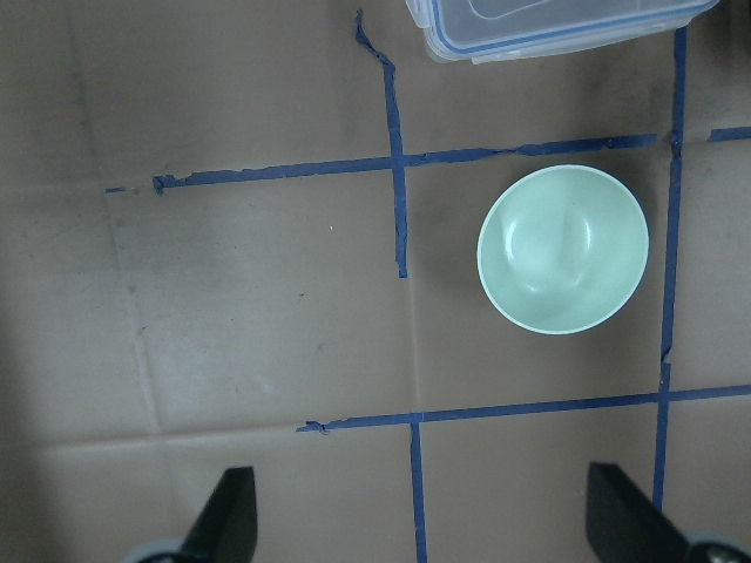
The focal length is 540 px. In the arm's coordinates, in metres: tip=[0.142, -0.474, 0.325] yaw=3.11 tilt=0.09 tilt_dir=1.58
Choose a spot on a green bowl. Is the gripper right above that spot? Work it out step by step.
Green bowl: pixel (565, 237)
Where the gripper would land: (391, 280)
Offset right in the image ≈ 0.152 m
Offset up in the image ≈ 0.037 m
Image right, in the arm's axes = (cos(yaw), sin(yaw)) = (cos(3.11), sin(3.11)) = (-1.000, 0.032)
Image up, in the arm's axes = (-sin(yaw), cos(yaw)) = (-0.032, -1.000)
Move = offset right · image right + offset up · image up = 0.152 · (-1.000, 0.032) + 0.037 · (-0.032, -1.000) = (-0.153, -0.032) m
Goal = tip + move = (0.142, -0.474) + (-0.153, -0.032) = (-0.011, -0.506) m
Length of the move = √((-0.153)² + (-0.032)²) = 0.156 m
Lined up (within 0.02 m)? 0.156 ≥ 0.02, so no
